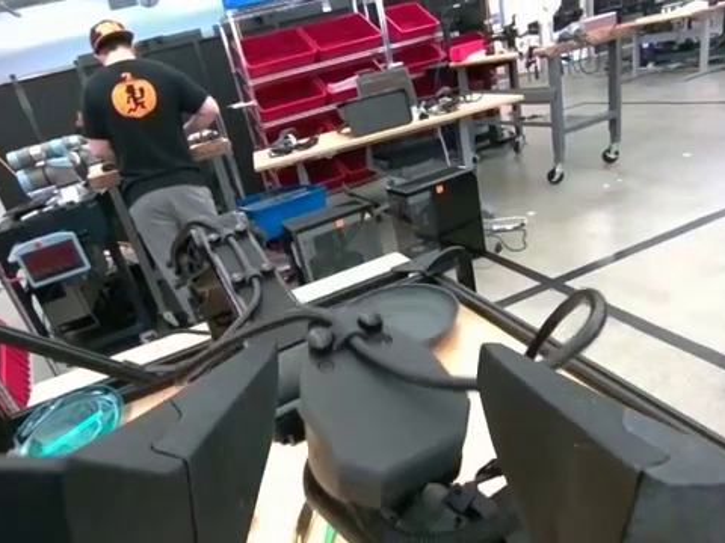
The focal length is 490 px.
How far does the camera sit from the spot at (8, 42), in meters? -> Maybe 3.979 meters.
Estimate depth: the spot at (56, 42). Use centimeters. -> It's 414.3 centimeters away.
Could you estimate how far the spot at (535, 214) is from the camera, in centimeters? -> 335.8 centimeters, roughly.
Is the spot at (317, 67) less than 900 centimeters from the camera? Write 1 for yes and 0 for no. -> 1
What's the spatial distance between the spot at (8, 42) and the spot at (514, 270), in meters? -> 4.508 meters
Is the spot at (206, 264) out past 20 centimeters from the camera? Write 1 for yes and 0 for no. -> 1
